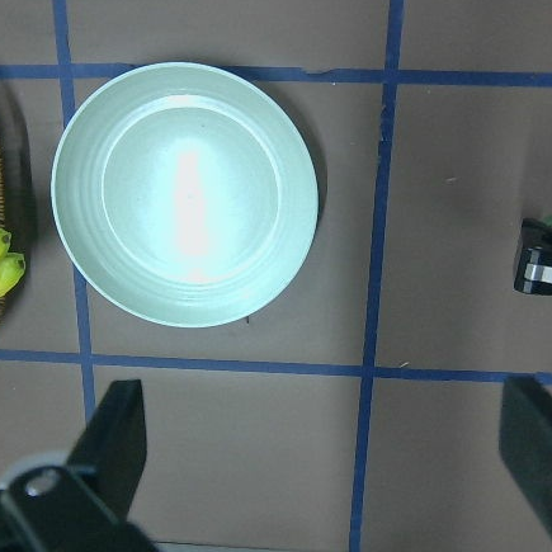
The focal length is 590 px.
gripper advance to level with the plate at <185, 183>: 12 in.
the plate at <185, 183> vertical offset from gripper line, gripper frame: Up: 1 in.
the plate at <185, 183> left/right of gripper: Left.
